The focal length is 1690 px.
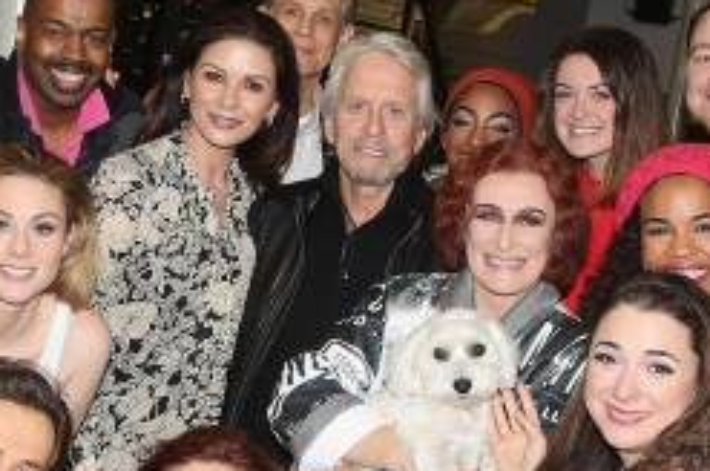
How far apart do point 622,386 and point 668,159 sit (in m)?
0.83

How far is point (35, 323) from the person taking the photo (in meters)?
3.98

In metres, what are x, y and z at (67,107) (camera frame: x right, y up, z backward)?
(-0.86, 0.38, -5.04)

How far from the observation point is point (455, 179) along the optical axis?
12.8 feet

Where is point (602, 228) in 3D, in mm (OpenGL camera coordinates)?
(611, 16, -4218)

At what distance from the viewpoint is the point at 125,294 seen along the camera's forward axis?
167 inches

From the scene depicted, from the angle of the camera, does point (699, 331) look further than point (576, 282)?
No

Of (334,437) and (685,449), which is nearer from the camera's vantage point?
(685,449)

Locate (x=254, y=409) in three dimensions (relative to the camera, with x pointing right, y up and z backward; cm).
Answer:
(-26, -45, -436)

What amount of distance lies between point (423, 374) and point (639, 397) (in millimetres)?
609

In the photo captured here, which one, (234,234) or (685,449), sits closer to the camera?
(685,449)

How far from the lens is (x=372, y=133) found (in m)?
4.40

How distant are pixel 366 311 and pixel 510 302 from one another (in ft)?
1.13

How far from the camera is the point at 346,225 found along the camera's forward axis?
446 cm

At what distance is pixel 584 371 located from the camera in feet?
11.2

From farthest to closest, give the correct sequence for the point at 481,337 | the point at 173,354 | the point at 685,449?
the point at 173,354, the point at 481,337, the point at 685,449

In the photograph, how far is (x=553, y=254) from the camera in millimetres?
3770

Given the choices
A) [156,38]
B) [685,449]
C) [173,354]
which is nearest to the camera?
[685,449]

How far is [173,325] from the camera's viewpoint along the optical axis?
14.1 ft

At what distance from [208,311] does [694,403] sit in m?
1.57

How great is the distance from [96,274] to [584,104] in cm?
135

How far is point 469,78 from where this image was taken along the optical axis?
4989 mm

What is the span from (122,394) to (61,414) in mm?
870
